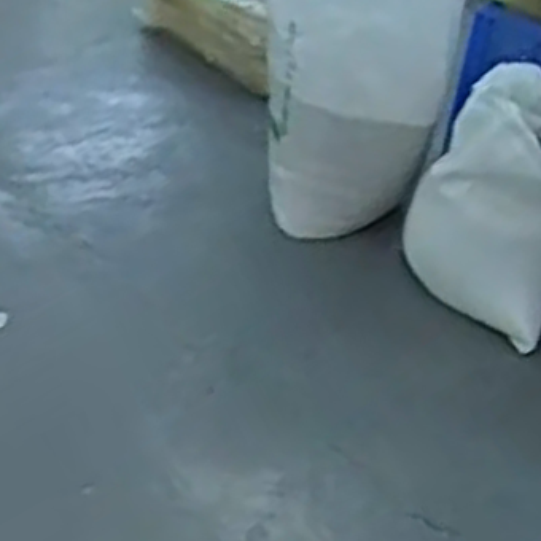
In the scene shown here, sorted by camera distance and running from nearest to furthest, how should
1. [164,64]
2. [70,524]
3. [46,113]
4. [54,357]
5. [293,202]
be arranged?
[70,524]
[54,357]
[293,202]
[46,113]
[164,64]

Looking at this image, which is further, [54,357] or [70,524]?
[54,357]

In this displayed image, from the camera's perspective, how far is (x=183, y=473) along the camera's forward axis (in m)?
1.66

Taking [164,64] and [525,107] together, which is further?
[164,64]

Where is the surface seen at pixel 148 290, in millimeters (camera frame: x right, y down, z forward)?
(-192, 31, 1780)

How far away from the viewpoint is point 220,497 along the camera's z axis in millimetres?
1603

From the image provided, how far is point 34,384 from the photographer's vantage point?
1.74 metres

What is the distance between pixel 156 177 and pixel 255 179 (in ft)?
0.63

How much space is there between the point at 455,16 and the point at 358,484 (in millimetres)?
753

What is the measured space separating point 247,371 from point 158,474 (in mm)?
242

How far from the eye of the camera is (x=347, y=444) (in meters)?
1.61

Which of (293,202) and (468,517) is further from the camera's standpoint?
(293,202)

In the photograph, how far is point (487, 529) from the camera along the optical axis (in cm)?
154.7

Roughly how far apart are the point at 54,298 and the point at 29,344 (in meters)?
0.09

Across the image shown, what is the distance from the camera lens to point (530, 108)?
5.956ft

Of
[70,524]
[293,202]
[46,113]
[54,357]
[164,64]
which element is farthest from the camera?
[164,64]

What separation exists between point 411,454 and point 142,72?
1293 millimetres

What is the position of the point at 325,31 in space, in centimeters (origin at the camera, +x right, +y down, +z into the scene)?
(8.6, -38.1, 182.4)

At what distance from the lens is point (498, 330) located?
1.88 meters

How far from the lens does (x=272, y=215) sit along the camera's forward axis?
2062 mm

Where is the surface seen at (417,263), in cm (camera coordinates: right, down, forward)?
(24.9, -1.2, 194.8)

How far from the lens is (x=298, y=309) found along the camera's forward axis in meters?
1.89

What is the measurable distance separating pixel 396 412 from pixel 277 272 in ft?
1.24
